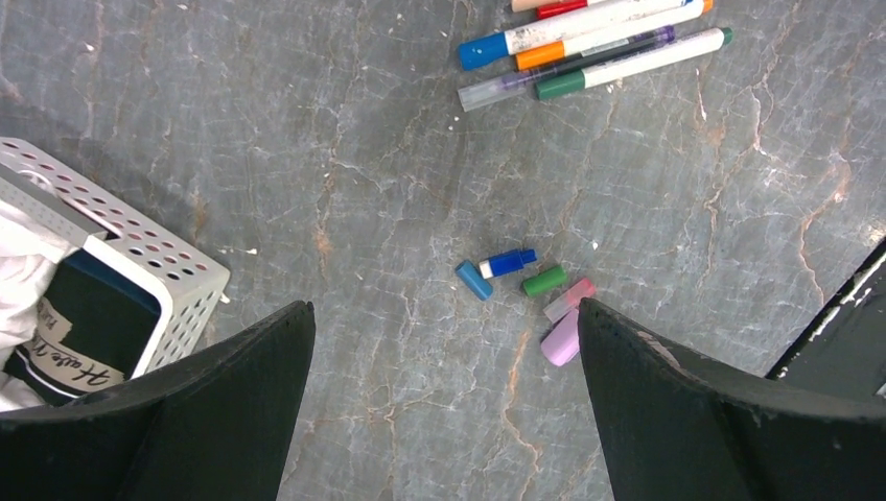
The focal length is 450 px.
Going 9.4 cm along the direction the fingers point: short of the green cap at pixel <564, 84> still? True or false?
True
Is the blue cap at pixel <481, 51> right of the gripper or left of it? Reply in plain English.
Right, I think.
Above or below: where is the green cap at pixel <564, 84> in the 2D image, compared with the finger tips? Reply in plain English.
In the 2D image, the green cap at pixel <564, 84> is above the finger tips.
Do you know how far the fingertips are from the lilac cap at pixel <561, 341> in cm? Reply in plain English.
19.6 cm in a straight line.
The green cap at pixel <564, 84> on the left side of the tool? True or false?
False
